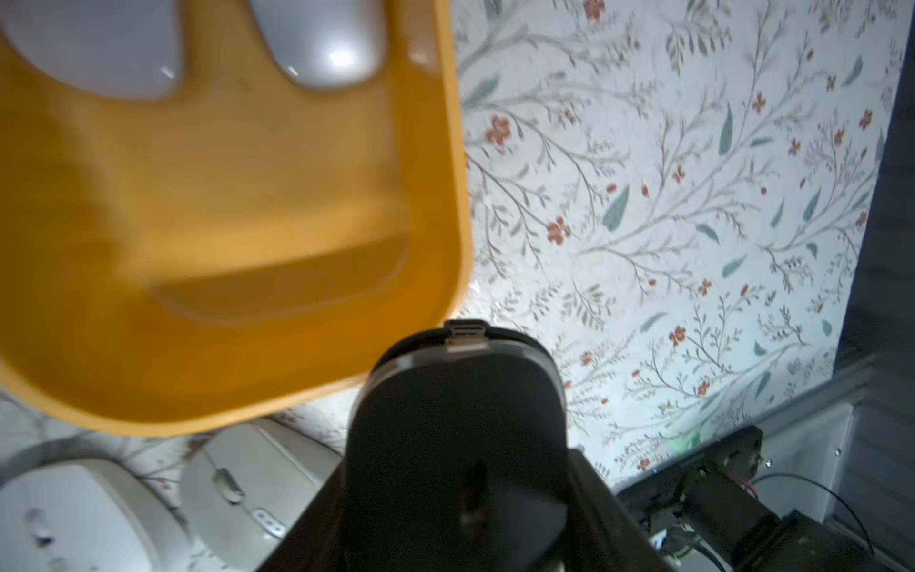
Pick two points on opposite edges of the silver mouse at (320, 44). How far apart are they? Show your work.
Physical size ≈ 5.1 cm
Opposite edges: (267, 44), (387, 44)
Size in the image = 387 − 267 = 120 px
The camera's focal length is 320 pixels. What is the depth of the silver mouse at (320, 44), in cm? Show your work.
Distance = focal length × physical size / size in the image = 320 × 5.1 / 120 = 13.6 cm
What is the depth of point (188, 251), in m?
0.153
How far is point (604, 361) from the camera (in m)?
0.267
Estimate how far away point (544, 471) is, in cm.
7.1
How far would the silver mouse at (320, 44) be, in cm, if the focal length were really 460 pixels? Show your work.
Distance = focal length × physical size / size in the image = 460 × 5.1 / 120 = 19.6 cm
